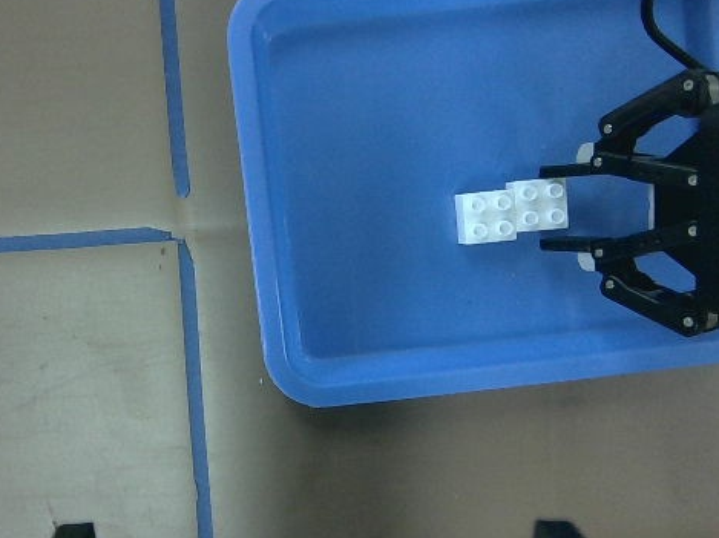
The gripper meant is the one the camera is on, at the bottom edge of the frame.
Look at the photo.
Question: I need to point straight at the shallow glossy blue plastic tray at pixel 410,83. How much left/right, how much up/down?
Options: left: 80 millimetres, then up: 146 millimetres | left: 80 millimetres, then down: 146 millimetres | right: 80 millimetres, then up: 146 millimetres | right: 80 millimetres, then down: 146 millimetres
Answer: right: 80 millimetres, then up: 146 millimetres

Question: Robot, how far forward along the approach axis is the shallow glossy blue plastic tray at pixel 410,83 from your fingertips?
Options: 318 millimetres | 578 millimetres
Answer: 318 millimetres

